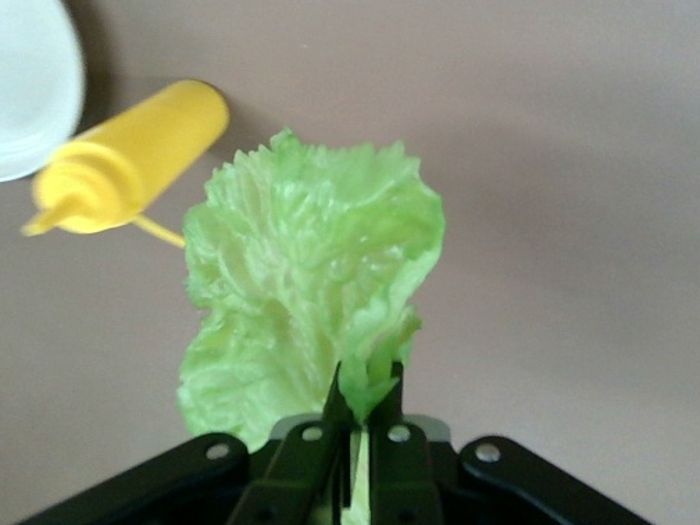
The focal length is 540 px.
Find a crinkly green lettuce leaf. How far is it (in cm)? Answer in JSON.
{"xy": [313, 242], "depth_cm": 14.0}
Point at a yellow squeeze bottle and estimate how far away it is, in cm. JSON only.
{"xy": [96, 184], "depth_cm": 24.6}
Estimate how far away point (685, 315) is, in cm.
45.0
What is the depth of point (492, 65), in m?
0.359
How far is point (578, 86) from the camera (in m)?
0.363
